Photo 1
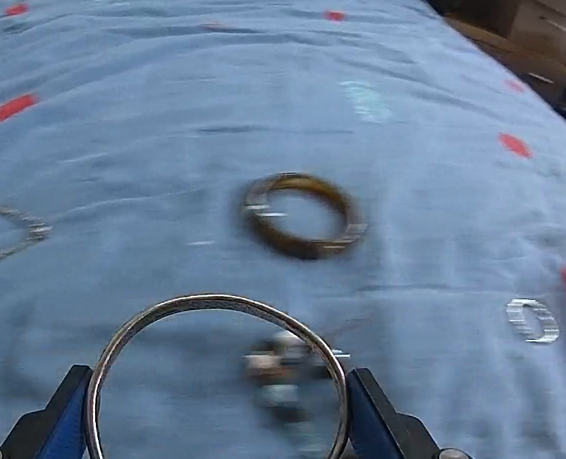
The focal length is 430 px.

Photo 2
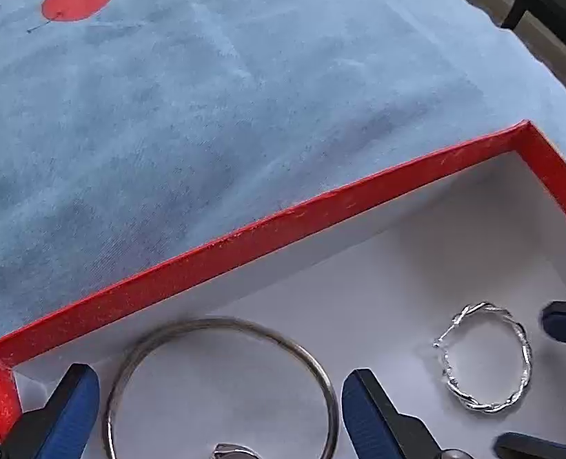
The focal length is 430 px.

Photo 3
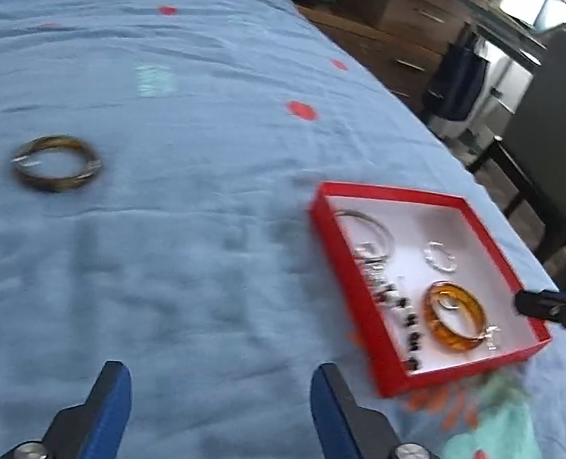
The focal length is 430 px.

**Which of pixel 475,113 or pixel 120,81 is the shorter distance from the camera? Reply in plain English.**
From the camera's viewpoint, the closer of pixel 475,113 and pixel 120,81 is pixel 120,81.

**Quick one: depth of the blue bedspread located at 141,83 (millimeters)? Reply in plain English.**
From where the picture was taken, the blue bedspread located at 141,83 is about 484 mm away.

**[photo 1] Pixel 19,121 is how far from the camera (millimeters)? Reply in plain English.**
Pixel 19,121 has a depth from the camera of 302 mm.

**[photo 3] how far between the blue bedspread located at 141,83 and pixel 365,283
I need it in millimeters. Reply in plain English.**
The distance separating the blue bedspread located at 141,83 and pixel 365,283 is roughly 362 mm.

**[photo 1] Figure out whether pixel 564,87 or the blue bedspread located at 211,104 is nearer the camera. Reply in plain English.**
The blue bedspread located at 211,104 and pixel 564,87 differ in depth, and the closer of them is the blue bedspread located at 211,104.

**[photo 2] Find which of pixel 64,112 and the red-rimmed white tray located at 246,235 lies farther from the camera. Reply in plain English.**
Of the pair pixel 64,112 and the red-rimmed white tray located at 246,235, the one farther out is pixel 64,112.

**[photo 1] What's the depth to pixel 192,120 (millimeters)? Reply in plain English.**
The distance between the lens and pixel 192,120 is 339 mm.

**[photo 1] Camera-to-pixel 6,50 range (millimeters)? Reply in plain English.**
Relative to the camera, pixel 6,50 sits at a depth of 402 mm.

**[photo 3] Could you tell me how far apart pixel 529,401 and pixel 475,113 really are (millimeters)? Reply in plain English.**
The segment joining pixel 529,401 and pixel 475,113 has a length of 1847 mm.

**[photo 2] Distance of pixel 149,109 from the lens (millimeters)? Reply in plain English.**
Pixel 149,109 sits 161 mm from the camera.

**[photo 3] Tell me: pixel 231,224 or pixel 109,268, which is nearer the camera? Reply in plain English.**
Of pixel 109,268 and pixel 231,224, the one nearer the lens is pixel 109,268.

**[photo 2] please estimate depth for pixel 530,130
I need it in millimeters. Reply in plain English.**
The z-distance from the camera to pixel 530,130 is 145 mm.

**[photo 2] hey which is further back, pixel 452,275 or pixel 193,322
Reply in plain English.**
Of pixel 452,275 and pixel 193,322, the one sitting further away is pixel 452,275.

